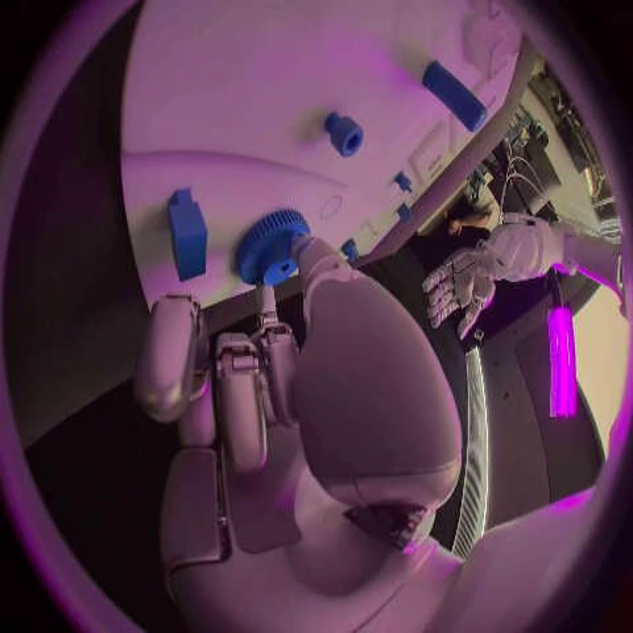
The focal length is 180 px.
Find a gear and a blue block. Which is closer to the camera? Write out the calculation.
Gear: pixel (271, 248), depth ≈ 11.3 cm
Blue block: pixel (187, 234), depth ≈ 5.0 cm
Compare the depths: 5.0 < 11.3
Answer: blue block
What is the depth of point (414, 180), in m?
0.195
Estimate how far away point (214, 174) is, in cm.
6.1
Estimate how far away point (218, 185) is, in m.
0.066
